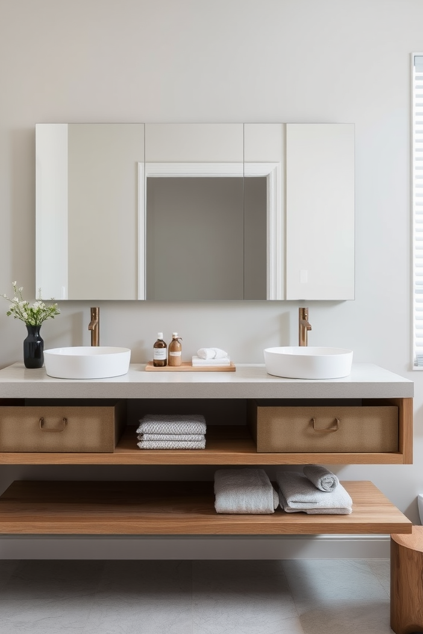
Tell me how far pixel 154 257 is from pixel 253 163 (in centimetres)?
58

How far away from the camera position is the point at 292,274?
263 cm

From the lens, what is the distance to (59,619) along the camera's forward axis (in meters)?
2.23

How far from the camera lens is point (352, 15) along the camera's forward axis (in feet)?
8.65

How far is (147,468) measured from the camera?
2709 mm

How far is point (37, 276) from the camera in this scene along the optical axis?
259cm

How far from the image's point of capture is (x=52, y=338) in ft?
8.74

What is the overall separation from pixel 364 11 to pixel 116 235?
144cm

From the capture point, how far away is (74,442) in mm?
2220

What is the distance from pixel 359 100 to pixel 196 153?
74 cm

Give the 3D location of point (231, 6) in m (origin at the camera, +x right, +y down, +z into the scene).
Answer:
(0.09, -1.33, 2.60)

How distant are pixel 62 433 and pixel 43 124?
4.21ft

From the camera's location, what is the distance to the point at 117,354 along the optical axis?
2259 mm

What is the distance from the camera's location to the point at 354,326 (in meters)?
2.72

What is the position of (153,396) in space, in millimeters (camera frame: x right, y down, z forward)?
(-205, 278, 2190)

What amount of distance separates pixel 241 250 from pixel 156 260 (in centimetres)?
36

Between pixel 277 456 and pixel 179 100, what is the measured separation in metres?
1.51

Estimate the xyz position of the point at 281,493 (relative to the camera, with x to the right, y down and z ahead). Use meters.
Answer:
(0.26, 0.66, 2.36)
